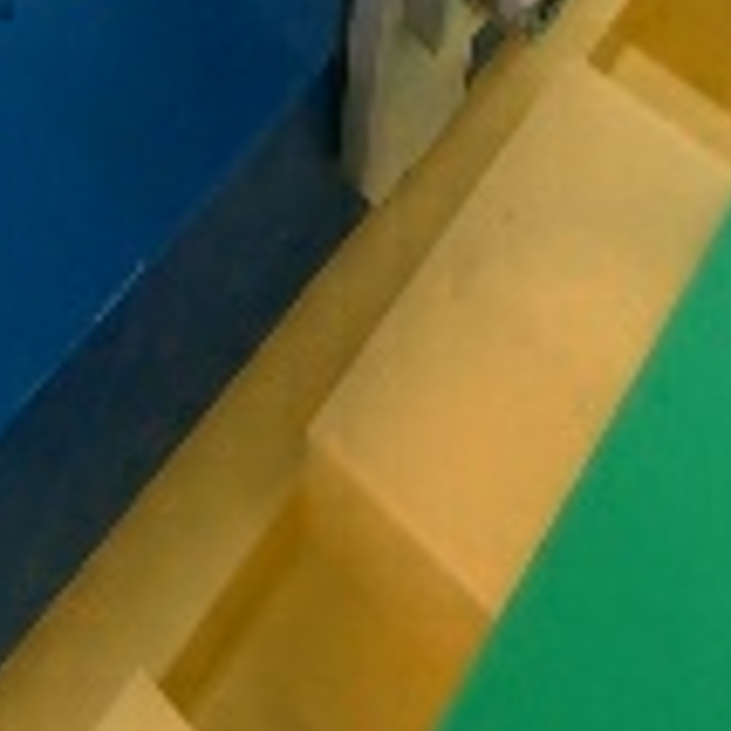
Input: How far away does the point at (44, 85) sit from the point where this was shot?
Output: 13.2 centimetres
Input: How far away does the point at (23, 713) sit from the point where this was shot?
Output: 13.6 centimetres
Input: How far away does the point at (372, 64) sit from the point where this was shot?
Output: 13.3 centimetres
